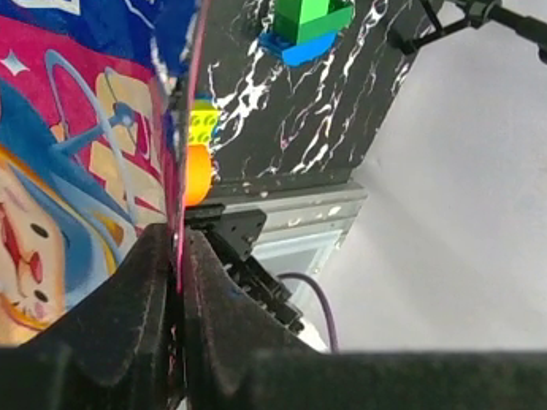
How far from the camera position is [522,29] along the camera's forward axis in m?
0.555

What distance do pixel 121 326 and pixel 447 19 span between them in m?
0.658

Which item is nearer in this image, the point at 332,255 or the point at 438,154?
the point at 438,154

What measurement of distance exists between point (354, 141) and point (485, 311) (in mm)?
241

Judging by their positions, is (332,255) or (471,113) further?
(332,255)

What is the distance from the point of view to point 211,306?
0.311 ft

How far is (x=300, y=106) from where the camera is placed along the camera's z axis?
63.5 centimetres

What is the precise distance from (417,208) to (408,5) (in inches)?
9.81

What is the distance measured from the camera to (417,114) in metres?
0.762

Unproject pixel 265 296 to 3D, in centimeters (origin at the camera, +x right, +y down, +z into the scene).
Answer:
(-0.8, 8.0, 55.4)

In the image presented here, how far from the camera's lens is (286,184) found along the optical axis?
0.709 metres

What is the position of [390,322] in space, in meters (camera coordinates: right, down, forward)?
(0.149, 0.151, 0.844)

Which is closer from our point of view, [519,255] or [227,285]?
[227,285]

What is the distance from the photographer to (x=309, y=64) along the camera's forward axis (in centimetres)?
60.5

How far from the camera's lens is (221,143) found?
0.585 metres

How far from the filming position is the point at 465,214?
2.451ft

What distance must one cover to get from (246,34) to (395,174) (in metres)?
0.345

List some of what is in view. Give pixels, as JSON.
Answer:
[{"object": "glossy magenta-and-blue cartoon-printed bag", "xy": [5, 18]}]
